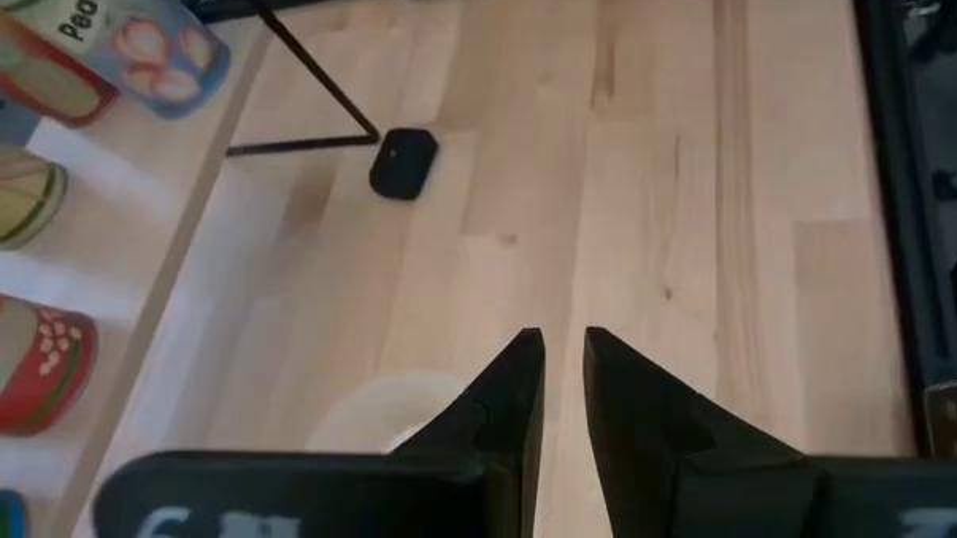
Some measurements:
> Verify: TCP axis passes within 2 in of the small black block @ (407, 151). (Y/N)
N
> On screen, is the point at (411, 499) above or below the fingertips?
In the photo, the point at (411, 499) is below the fingertips.
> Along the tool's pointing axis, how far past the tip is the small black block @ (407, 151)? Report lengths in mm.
341 mm more.
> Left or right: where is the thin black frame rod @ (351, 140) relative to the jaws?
Left.
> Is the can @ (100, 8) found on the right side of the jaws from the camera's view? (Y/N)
N
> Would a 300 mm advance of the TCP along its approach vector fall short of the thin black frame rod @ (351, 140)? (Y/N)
Y
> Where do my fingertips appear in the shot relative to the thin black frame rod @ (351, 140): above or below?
In the shot, the fingertips are below the thin black frame rod @ (351, 140).
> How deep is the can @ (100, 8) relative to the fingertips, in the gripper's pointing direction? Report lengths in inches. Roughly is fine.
Looks like 8 in.
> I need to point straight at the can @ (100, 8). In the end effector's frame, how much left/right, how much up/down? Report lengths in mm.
The gripper should go 234 mm left and 88 mm up.
